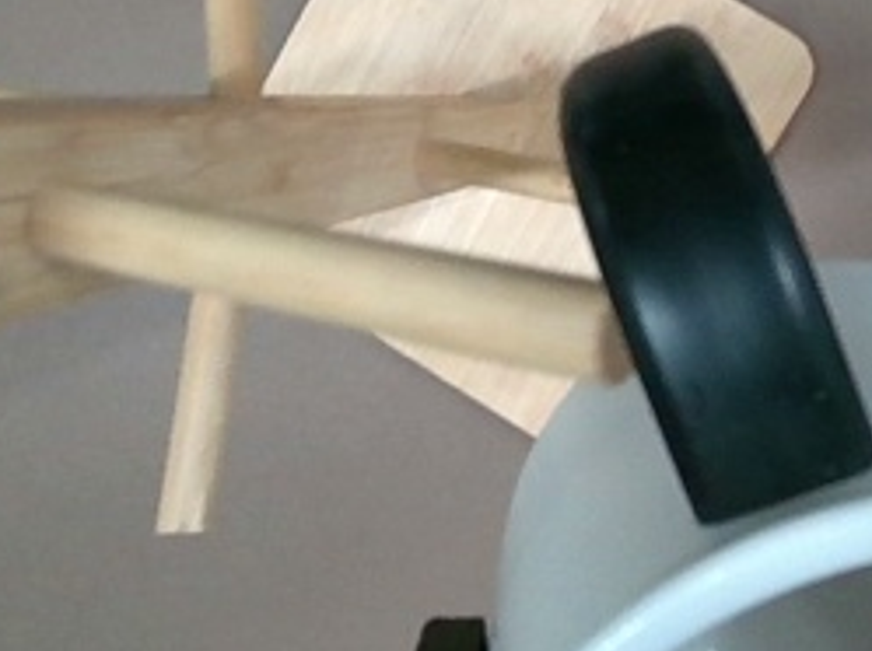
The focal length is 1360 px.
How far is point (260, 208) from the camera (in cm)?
24.3
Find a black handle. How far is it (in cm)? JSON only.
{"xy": [712, 274], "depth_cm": 10.8}
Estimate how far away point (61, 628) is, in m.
0.518
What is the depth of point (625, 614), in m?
0.108
